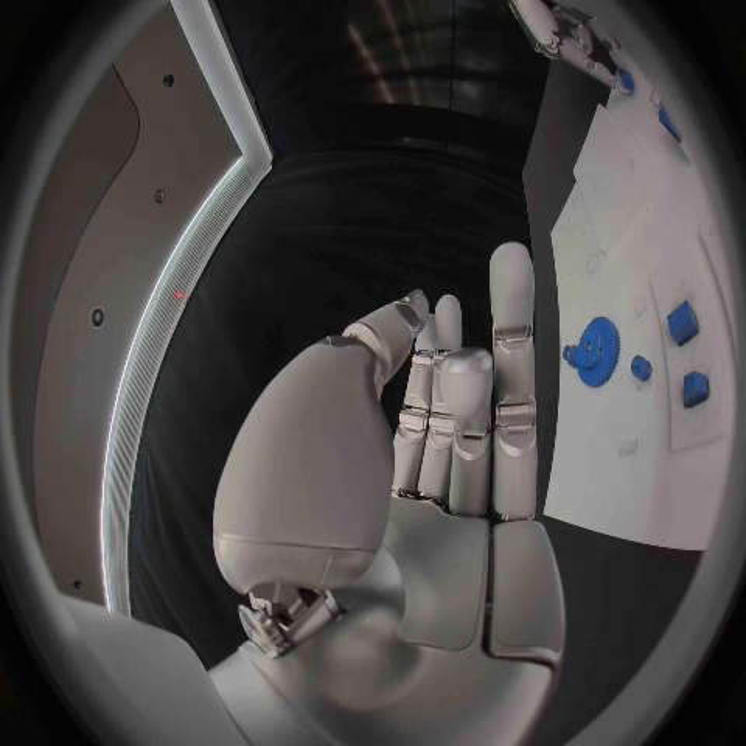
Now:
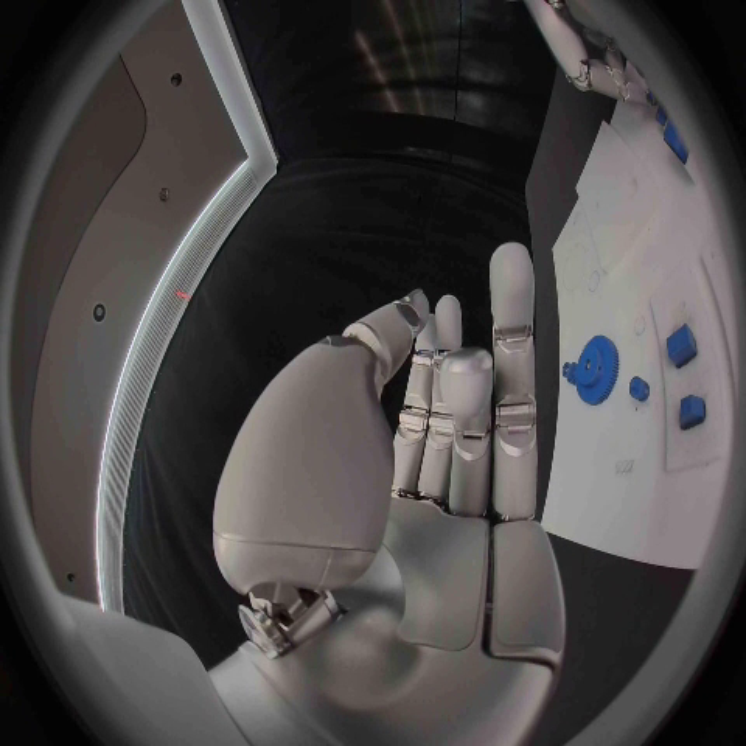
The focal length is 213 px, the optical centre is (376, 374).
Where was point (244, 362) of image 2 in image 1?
[244, 360]
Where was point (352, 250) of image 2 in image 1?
[349, 244]
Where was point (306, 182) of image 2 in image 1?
[302, 177]
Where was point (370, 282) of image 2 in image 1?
[368, 274]
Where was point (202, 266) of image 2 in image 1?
[200, 266]
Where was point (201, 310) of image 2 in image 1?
[199, 309]
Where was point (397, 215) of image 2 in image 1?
[393, 206]
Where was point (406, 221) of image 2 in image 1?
[403, 212]
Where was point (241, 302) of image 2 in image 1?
[239, 299]
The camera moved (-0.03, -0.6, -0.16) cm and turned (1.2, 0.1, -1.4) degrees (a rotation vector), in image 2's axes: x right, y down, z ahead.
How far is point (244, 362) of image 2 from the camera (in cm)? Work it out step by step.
Same point in image 1: (244, 360)
Lens distortion: too large to triangulate
Estimated depth ~ 73.6 cm
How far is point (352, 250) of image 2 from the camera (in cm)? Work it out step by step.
Same point in image 1: (349, 244)
Lens distortion: too large to triangulate
Estimated depth ~ 76.9 cm
